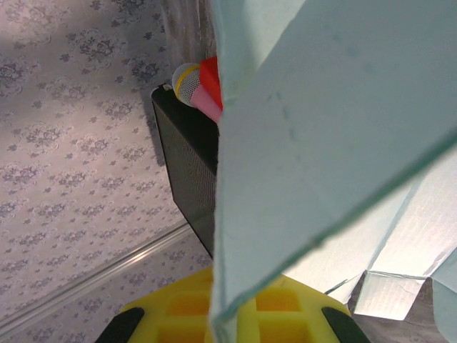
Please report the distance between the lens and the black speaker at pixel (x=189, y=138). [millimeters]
It's roughly 340 millimetres from the lens.

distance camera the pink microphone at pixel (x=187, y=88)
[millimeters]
The depth is 331 millimetres.

